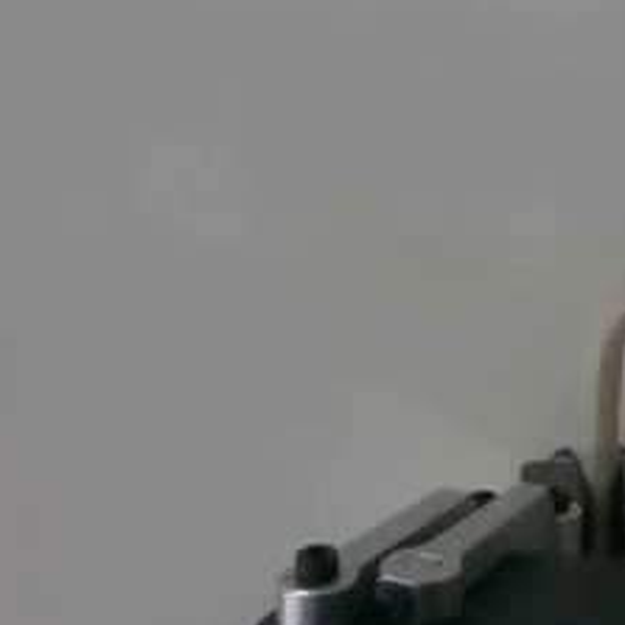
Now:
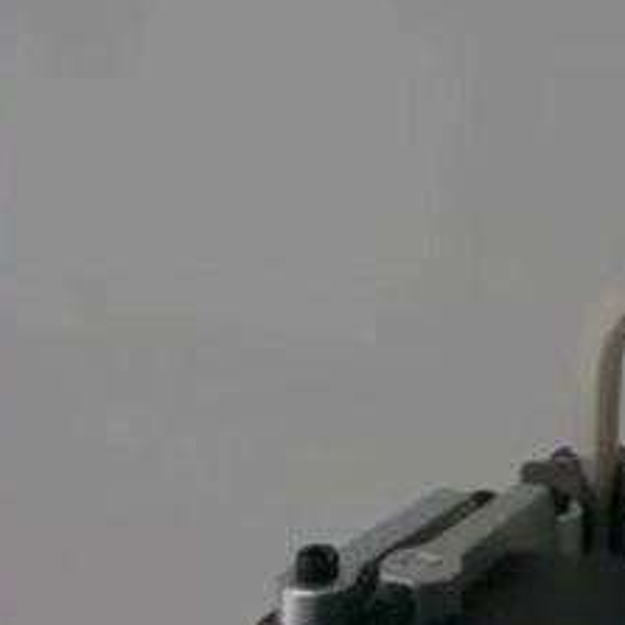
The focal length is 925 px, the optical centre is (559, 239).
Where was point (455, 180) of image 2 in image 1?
out of view
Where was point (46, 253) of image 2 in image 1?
out of view
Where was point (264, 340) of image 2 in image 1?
out of view
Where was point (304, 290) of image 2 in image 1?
out of view
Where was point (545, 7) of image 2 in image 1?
out of view
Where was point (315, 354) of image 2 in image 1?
out of view
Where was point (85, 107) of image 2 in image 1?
out of view
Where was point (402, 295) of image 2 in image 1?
out of view
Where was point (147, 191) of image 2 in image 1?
out of view
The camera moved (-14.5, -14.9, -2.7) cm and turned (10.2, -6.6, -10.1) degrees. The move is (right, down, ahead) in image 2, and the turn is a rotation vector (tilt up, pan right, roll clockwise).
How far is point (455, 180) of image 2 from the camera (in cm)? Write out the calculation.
Same point in image 1: out of view, so can't triangulate
Depth ≈ 54.1 cm
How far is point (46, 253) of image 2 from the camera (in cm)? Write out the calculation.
Same point in image 1: out of view, so can't triangulate
Depth ≈ 57.4 cm
